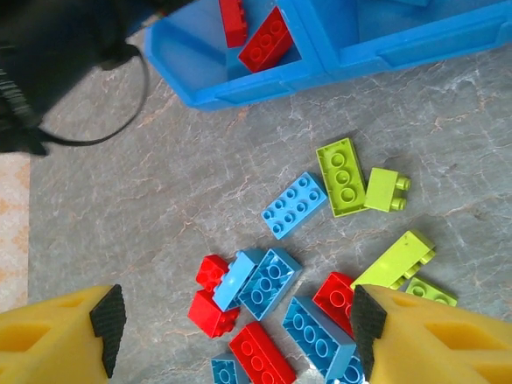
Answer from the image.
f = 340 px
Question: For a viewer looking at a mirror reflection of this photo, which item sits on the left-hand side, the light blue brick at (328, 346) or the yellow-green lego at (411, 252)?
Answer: The yellow-green lego.

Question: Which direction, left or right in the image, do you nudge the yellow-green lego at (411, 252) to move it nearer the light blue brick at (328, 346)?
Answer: Left.

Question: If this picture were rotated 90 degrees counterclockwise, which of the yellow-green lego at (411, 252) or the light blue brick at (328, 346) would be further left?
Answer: The yellow-green lego.

